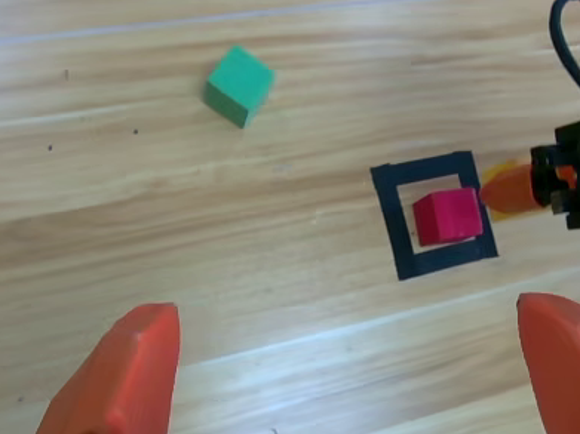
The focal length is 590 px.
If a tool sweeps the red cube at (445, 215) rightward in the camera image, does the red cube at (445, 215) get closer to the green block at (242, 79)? no
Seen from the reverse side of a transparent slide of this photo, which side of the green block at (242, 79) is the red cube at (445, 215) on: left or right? left
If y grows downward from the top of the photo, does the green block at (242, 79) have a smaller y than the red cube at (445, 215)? yes
